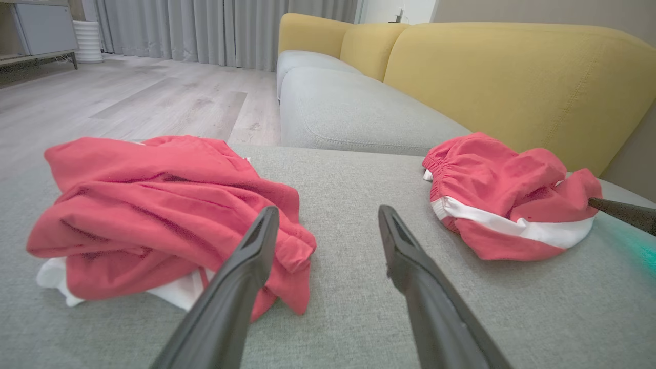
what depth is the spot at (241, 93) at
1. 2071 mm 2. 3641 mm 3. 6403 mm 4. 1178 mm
1
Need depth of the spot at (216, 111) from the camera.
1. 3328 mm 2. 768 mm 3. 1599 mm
3
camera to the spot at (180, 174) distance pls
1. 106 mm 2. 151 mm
2
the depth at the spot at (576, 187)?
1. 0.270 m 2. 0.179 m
1
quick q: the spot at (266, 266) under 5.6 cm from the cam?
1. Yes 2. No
2
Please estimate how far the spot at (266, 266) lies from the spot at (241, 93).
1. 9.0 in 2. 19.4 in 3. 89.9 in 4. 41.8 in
3
